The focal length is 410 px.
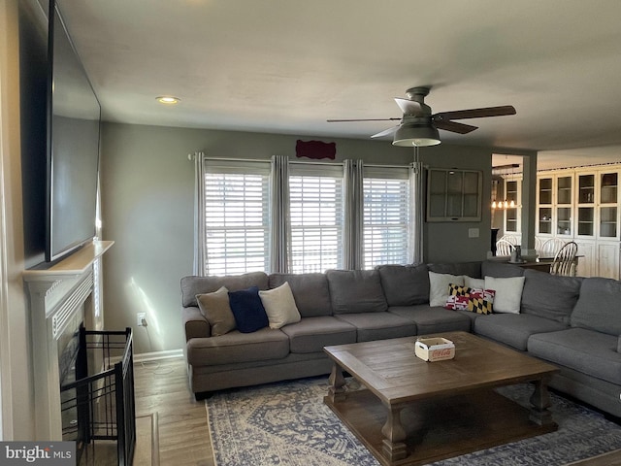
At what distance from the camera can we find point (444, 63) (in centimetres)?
242

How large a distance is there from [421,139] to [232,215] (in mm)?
2324

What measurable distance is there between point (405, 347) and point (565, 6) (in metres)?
2.40

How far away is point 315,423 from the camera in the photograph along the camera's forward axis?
287 centimetres

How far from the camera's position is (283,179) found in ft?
14.7

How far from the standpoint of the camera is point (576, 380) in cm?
307

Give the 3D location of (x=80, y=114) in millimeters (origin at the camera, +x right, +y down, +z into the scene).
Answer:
(-1150, -593, 2025)

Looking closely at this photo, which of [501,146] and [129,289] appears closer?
[129,289]

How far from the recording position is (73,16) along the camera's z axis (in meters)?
1.83

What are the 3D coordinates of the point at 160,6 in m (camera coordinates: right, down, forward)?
(-0.65, -0.98, 1.75)

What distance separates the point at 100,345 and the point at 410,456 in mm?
2773

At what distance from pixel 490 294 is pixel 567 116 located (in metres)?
1.89

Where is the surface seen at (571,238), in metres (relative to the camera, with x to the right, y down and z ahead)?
(5.16, 0.11, 8.04)

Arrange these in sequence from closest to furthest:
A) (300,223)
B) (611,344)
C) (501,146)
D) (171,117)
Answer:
(611,344) < (171,117) < (300,223) < (501,146)

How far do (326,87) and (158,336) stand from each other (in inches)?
119

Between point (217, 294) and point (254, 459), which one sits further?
point (217, 294)

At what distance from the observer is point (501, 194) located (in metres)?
9.22

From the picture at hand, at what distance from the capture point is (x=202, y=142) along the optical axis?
4289mm

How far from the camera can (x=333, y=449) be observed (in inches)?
101

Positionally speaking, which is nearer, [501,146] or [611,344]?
[611,344]

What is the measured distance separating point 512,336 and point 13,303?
3649mm

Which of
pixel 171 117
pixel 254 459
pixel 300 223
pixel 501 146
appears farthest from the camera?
pixel 501 146

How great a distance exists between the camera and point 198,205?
13.7 feet
